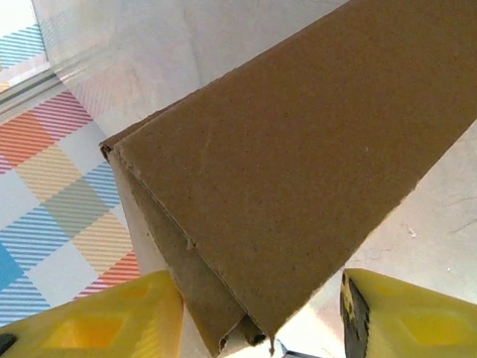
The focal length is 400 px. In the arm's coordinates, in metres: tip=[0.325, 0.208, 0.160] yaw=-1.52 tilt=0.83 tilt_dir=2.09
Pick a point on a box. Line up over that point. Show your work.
Box: at (341, 128)
Spot straight below the gripper: (261, 288)
Offset right in the image ≈ -0.007 m, ignoring height (the point only appears right of the landing spot because of the viewpoint)
Offset up in the image ≈ 0.021 m
Image right, in the arm's axes = (cos(yaw), sin(yaw)) = (cos(-1.52), sin(-1.52)) = (0.051, -0.999)
Image up, in the arm's axes = (-sin(yaw), cos(yaw)) = (0.999, 0.051)
Move = offset right × image right + offset up × image up = -0.007 × (0.051, -0.999) + 0.021 × (0.999, 0.051) = (0.021, 0.008) m
Goal = tip + move = (0.325, 0.208) + (0.021, 0.008) = (0.346, 0.216) m
Distance to move = √(0.021² + 0.008²) = 0.022 m
Lined up to begin with (within 0.02 m)? 0.022 ≥ 0.02, so no
